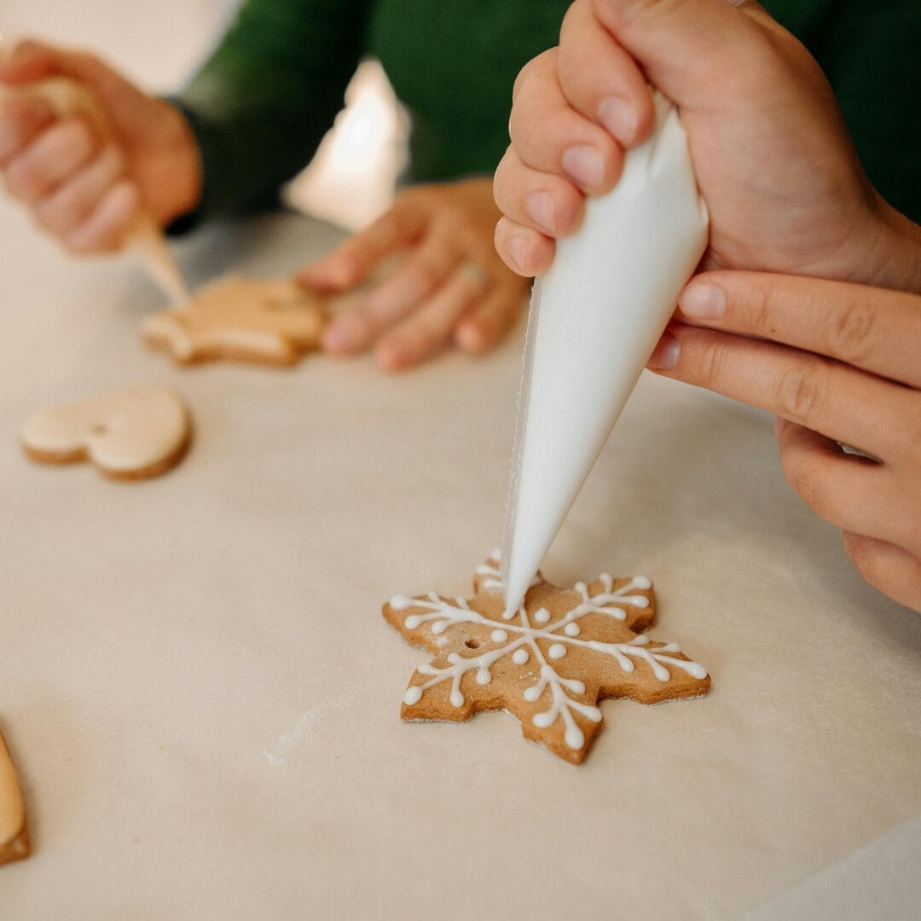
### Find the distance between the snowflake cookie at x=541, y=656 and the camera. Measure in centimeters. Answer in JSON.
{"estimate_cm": 36.0}

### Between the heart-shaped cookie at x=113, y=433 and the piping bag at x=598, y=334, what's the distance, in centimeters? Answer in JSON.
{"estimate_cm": 19.5}

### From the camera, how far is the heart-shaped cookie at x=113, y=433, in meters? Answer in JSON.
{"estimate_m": 0.448}

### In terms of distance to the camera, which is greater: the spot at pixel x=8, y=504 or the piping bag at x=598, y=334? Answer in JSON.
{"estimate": "spot at pixel x=8, y=504"}

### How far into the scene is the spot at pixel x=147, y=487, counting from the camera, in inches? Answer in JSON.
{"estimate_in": 17.2}

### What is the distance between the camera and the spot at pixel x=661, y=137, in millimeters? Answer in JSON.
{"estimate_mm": 316}

